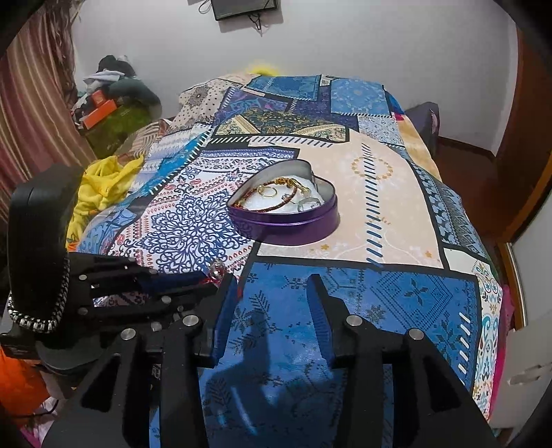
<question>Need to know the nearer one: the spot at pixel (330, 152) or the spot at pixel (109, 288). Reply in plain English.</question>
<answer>It's the spot at pixel (109, 288).</answer>
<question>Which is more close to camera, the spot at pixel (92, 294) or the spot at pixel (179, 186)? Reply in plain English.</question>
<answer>The spot at pixel (92, 294) is closest.</answer>
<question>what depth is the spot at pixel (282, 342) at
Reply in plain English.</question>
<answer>The camera is 12.9cm from the spot at pixel (282, 342).</answer>
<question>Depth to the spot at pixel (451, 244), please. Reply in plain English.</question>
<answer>The depth is 14.2cm.</answer>
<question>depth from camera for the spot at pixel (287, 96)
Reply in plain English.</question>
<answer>63.4cm from the camera.</answer>
